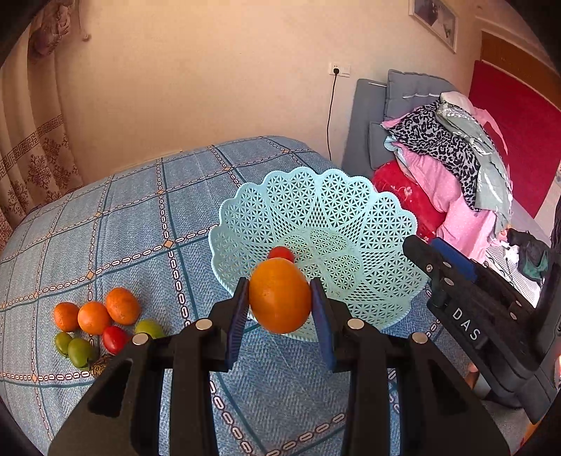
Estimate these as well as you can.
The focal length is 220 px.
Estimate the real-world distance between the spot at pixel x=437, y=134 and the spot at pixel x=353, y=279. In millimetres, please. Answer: 1358
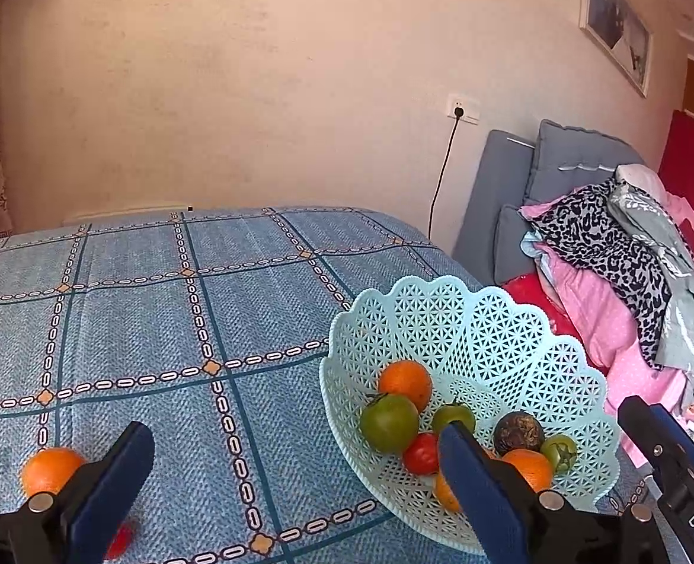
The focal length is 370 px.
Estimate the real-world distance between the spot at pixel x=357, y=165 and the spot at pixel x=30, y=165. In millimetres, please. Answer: 1069
